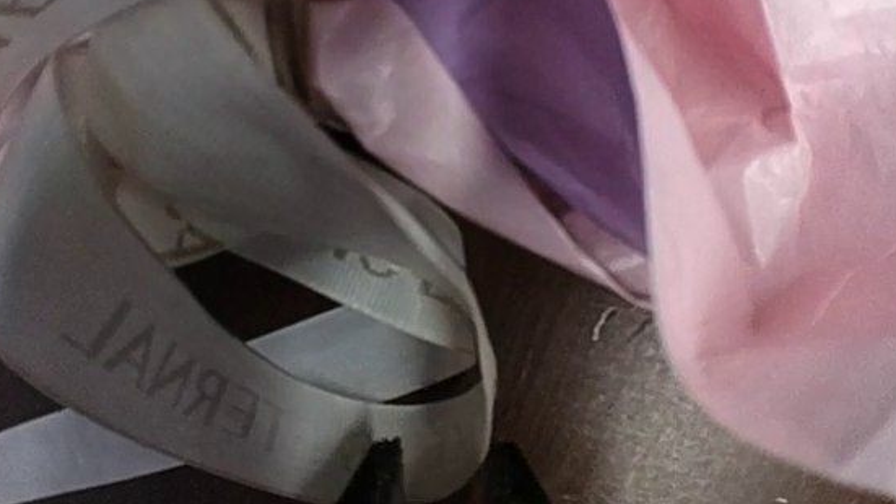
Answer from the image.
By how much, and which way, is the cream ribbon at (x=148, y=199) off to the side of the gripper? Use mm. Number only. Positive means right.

-39

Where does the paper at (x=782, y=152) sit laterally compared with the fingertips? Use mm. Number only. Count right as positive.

+42

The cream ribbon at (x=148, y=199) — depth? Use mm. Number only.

64

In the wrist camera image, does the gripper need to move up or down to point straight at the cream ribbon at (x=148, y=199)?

up

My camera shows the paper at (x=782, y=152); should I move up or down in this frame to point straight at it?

up

